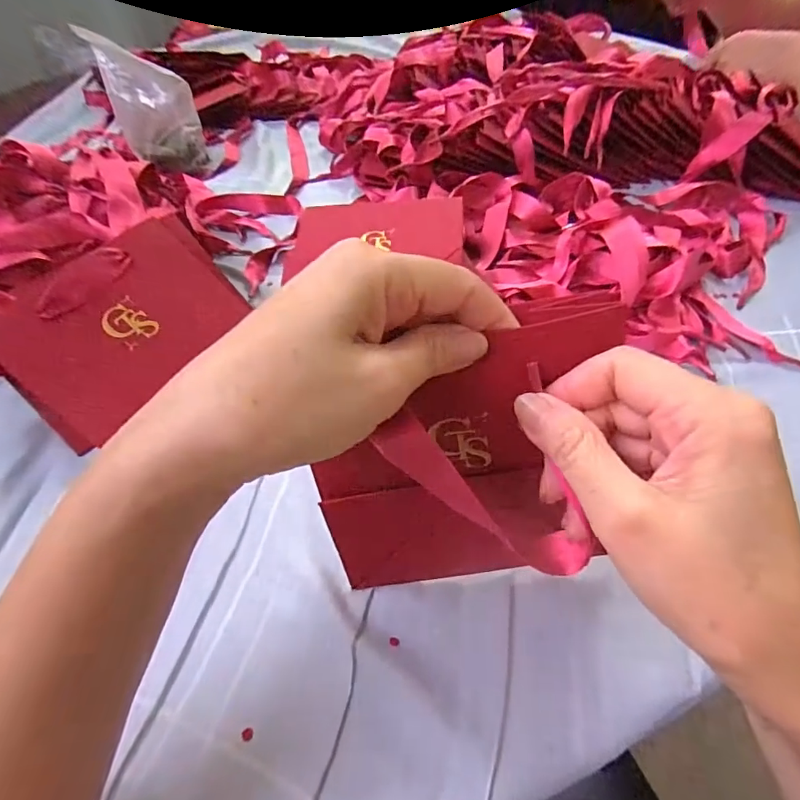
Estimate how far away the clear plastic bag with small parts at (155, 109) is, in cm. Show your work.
Opposite edges: (69, 26), (217, 166)
Real span ≈ 24.7 cm
Apparent span = sqrt((217 - 69)^2 + (166 - 26)^2) = 204 px
Focal length ≈ 470 px
Depth = focal length * real span / apparent span = 470 * 24.7 / 204 = 56.9 cm
